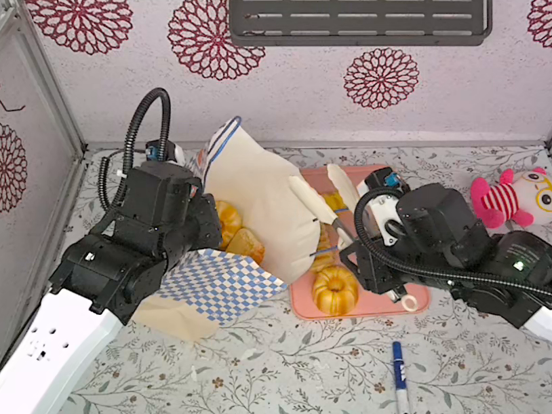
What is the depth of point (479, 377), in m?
0.88
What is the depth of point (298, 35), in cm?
94.1
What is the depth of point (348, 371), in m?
0.89
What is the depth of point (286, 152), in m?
1.23
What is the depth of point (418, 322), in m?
0.95
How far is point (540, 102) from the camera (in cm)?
119.6
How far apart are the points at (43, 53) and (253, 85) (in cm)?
44.8
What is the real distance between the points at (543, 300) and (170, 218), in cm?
37.2
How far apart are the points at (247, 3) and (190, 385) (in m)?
0.71
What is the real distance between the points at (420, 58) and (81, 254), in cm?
86.5
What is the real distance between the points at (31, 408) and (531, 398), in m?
0.78
